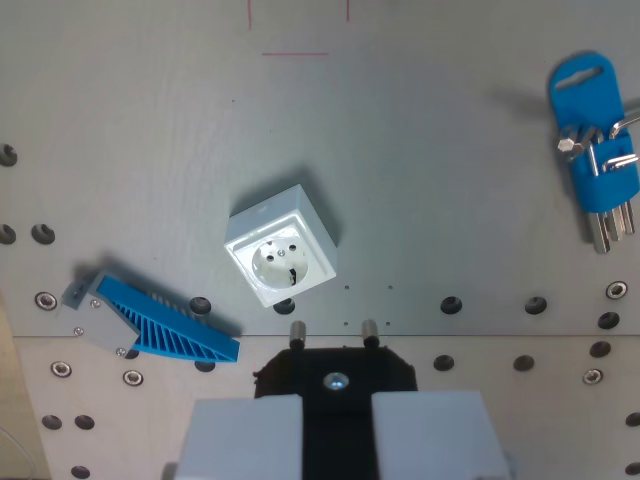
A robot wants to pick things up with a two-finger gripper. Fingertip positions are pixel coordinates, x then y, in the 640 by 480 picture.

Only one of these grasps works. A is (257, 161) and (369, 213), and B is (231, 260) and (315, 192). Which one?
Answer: B

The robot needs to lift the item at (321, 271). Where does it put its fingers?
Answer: [[231, 213], [339, 262]]

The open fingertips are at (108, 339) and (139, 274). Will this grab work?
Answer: Yes

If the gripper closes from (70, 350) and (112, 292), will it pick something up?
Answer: No

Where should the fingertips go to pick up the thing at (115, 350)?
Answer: [[149, 356], [168, 277]]

